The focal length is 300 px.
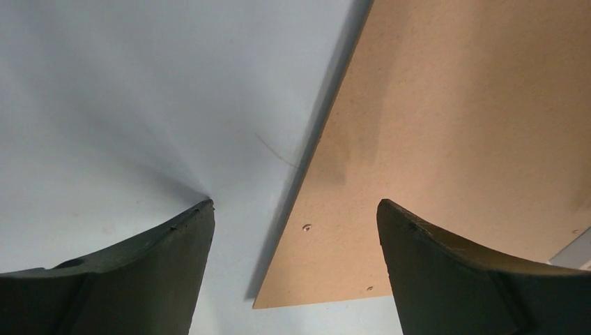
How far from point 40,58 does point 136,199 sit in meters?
0.066

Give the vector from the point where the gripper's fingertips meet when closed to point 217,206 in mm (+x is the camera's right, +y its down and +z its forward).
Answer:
(-39, 0, 4)

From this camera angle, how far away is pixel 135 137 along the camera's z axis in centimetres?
11.8

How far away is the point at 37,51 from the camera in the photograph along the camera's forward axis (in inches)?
3.64

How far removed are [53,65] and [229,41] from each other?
57 mm

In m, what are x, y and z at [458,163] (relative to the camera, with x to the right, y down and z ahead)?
(0.096, -0.003, 0.178)

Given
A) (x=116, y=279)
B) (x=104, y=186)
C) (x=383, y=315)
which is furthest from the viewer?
(x=383, y=315)

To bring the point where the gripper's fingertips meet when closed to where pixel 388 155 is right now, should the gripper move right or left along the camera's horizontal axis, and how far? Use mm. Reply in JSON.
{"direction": "right", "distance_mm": 50}

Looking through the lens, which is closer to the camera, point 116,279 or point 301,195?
point 116,279

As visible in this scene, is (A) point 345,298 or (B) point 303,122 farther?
(A) point 345,298

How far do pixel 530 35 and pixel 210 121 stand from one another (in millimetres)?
148

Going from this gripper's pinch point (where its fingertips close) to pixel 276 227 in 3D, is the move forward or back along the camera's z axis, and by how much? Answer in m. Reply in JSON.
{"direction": "forward", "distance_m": 0.026}

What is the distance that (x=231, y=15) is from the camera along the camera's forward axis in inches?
3.93

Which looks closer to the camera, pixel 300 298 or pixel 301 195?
pixel 301 195

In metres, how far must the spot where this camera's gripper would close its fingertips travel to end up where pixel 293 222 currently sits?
0.030

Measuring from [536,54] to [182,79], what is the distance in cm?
16.3

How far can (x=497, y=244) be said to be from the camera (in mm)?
255

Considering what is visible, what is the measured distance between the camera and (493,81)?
14.7cm

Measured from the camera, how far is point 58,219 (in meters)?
0.134

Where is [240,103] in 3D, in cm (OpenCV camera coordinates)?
(-2.3, -2.6, 12.1)

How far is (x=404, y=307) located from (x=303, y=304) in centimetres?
15.0

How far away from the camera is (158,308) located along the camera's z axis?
0.090m

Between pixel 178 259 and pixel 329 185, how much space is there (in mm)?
87

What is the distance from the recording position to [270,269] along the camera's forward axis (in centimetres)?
20.0

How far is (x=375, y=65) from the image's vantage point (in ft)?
0.411

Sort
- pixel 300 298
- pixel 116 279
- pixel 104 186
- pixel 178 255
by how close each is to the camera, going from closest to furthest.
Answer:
pixel 116 279 → pixel 178 255 → pixel 104 186 → pixel 300 298

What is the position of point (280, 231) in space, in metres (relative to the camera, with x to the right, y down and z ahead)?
(-0.010, 0.038, 0.179)
